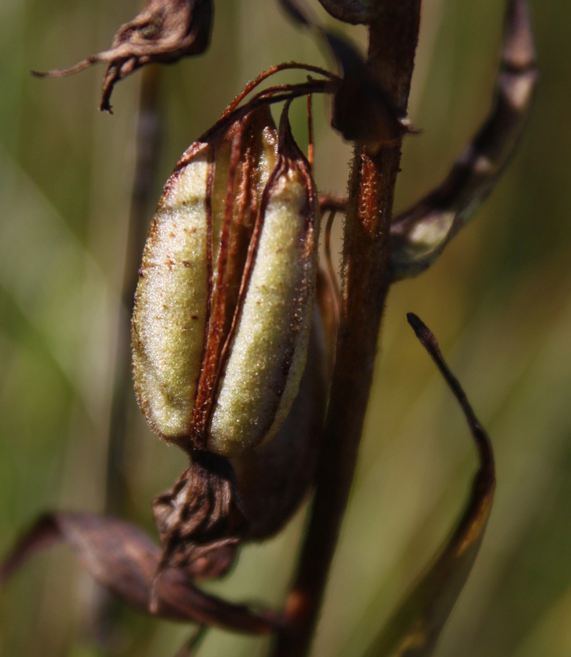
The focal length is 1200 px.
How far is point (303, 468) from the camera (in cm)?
4.9
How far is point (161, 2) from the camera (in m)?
0.045
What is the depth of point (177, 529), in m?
0.048
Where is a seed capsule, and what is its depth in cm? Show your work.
Location: (227, 289)
Edges: (204, 447), (256, 110)
Apparent size = sqrt((256 - 204)**2 + (447 - 110)**2) = 341 px
Real size ~ 1.2 cm
Depth = focal length * real size / apparent size = 1200 * 1.2 / 341 = 4.2 cm
